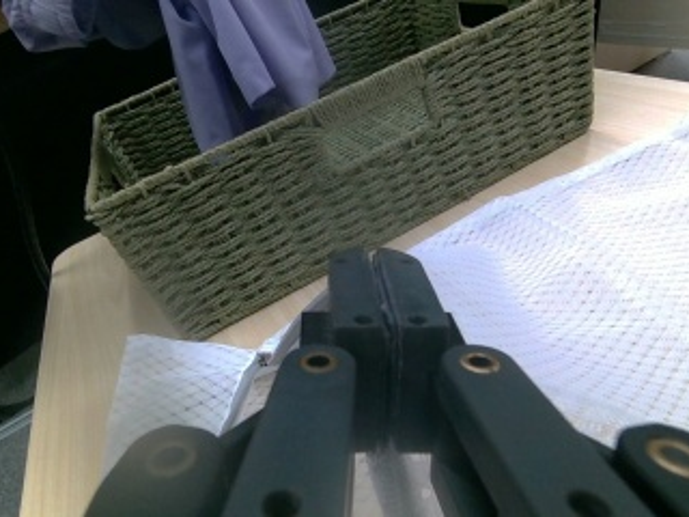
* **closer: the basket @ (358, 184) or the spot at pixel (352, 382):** The spot at pixel (352, 382).
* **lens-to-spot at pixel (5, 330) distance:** 45.3in.
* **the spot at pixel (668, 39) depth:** 53.2in.
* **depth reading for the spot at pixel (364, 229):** 13.8in.
